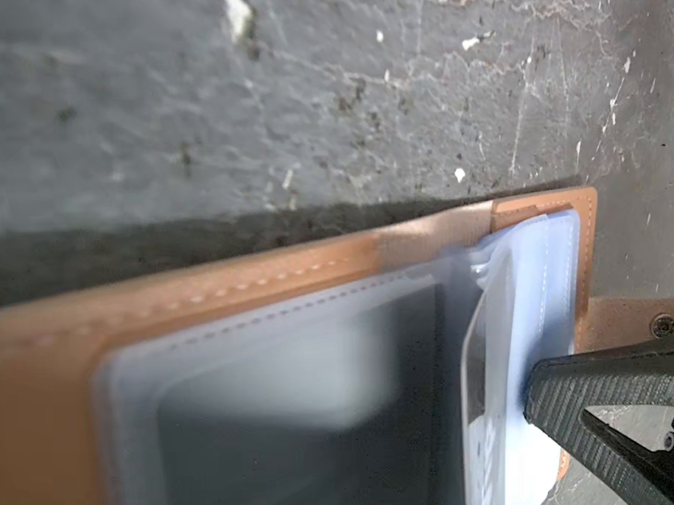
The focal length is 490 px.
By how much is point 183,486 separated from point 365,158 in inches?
2.14

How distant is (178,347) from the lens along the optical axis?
0.07 m

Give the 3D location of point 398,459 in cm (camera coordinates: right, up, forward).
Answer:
(1.3, -4.0, 10.2)

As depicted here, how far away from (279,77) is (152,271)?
30 millimetres

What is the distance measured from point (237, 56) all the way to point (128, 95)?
1.5 centimetres

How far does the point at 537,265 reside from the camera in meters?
0.13

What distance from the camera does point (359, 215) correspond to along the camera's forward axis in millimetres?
92

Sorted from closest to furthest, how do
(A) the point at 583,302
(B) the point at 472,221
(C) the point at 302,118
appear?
1. (C) the point at 302,118
2. (B) the point at 472,221
3. (A) the point at 583,302

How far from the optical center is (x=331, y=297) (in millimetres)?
84

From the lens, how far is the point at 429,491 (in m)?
0.11

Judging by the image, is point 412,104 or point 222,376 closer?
point 222,376

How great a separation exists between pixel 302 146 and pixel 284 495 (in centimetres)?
5.2

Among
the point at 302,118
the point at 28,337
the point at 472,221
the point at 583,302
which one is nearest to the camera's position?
the point at 28,337

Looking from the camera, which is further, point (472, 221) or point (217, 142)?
point (472, 221)

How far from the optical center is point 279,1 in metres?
0.08

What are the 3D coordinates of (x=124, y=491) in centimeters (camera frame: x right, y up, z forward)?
(-2.4, -2.7, 6.7)

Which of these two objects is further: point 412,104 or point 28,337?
point 412,104

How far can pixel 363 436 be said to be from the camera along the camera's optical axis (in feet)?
0.31

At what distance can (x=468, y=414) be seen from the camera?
0.362 ft

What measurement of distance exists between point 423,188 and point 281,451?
0.174 feet

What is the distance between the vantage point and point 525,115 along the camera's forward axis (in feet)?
0.41

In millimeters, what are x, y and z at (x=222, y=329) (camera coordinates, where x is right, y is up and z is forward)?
(-14, -10, 72)

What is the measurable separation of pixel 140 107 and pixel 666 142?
23.8cm
